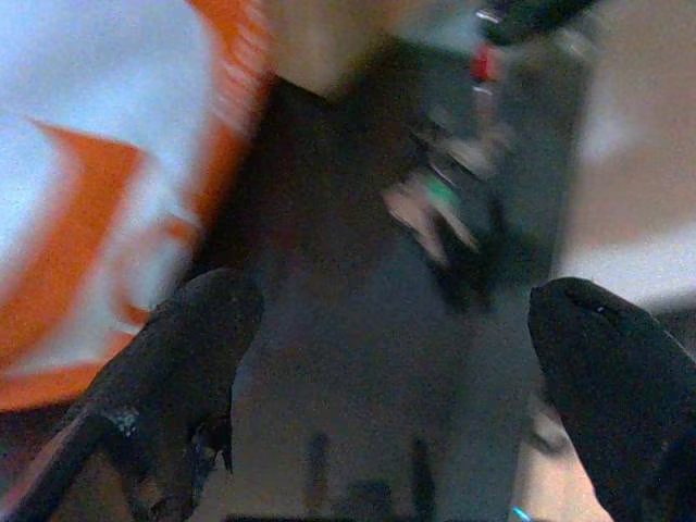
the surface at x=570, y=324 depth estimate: 3.3 in
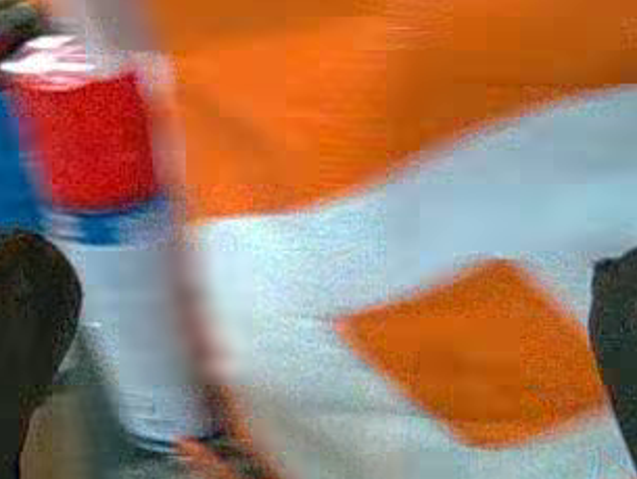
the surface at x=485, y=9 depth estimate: 7.1 in
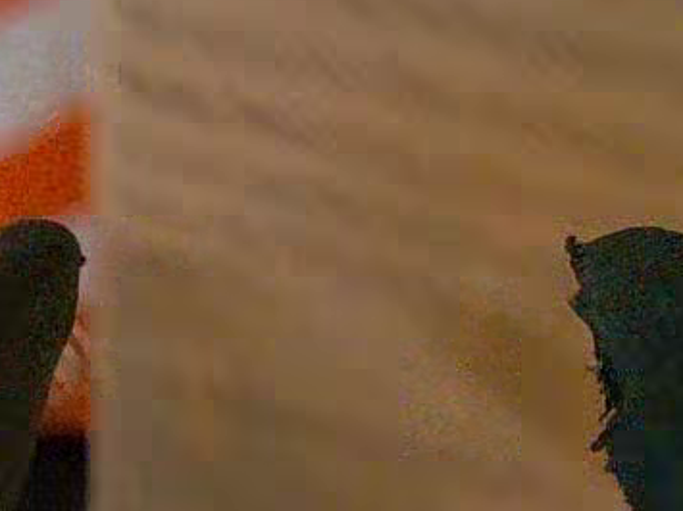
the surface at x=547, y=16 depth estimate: 4.8 in
